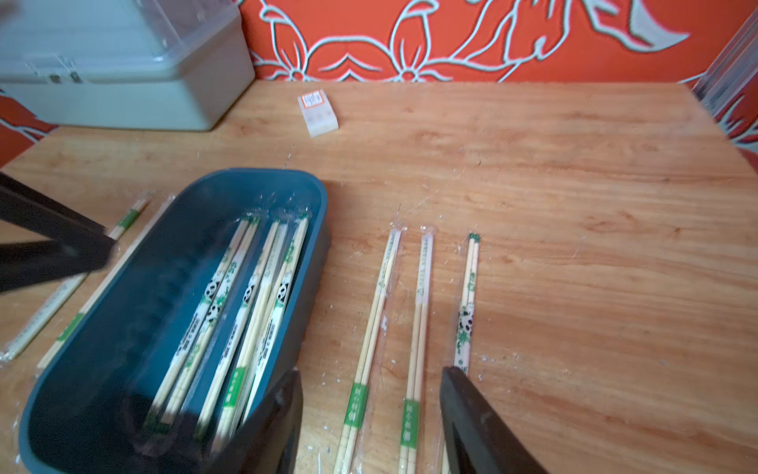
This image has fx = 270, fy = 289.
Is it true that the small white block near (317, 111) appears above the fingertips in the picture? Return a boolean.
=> True
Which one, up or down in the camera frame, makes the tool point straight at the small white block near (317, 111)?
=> up
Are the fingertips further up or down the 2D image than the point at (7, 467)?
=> Up
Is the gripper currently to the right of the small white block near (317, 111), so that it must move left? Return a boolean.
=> True
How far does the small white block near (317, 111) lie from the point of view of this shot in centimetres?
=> 44.6
